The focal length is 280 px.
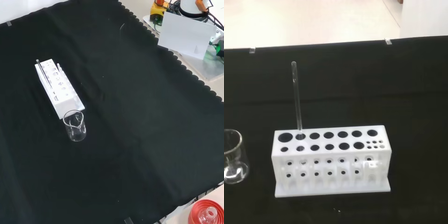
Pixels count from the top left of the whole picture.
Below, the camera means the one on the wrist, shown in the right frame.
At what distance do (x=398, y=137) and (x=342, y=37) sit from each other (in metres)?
1.73

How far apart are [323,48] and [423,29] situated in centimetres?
94.5

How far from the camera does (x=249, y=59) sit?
0.98 meters

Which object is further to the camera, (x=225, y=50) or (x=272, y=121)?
(x=225, y=50)

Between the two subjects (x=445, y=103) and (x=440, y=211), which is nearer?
(x=440, y=211)

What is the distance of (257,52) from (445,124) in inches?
26.21

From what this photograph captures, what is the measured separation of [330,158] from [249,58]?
59.1 centimetres

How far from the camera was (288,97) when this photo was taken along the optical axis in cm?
81.3

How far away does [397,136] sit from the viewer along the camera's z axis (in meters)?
0.70

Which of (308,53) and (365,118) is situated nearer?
(365,118)

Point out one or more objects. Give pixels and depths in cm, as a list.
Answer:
- rack (332, 161): 55.5 cm
- rod (296, 95): 52.5 cm

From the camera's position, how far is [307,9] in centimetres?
273.1

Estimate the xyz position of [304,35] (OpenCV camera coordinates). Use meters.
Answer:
(-0.256, -0.621, 2.313)

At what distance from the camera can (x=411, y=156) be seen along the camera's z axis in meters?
0.65

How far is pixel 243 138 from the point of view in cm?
68.7

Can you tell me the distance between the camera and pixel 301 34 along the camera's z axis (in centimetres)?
232.0

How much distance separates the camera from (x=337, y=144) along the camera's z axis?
1.825ft

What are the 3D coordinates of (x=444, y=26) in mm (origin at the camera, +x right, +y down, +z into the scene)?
(559, -444, 1514)
